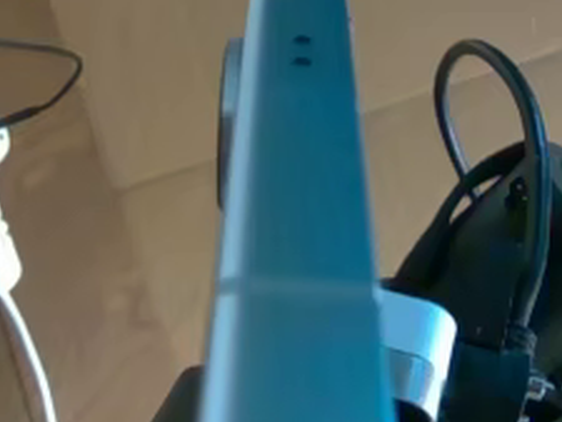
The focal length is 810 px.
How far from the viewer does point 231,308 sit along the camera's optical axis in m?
0.07

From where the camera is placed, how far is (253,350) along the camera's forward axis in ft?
0.23

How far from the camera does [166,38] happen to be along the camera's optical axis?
103.6 cm

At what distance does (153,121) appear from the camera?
3.504 feet

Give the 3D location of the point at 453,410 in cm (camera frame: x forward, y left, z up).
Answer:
(17.5, -3.6, -4.1)

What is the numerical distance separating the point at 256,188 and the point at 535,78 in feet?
3.19

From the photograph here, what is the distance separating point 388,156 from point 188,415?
3.164 feet

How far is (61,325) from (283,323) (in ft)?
2.56

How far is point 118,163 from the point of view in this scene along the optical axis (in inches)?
42.86

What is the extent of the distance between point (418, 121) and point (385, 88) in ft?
0.19

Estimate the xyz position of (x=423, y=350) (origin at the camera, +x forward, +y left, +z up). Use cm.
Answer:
(16.3, -2.8, -2.7)

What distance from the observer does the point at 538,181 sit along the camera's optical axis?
24.3 centimetres

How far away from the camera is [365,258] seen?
8.0 cm

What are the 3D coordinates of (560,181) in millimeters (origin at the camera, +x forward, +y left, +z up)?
(259, -88, 10)

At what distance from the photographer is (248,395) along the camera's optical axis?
0.07m

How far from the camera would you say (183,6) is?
1.02 meters
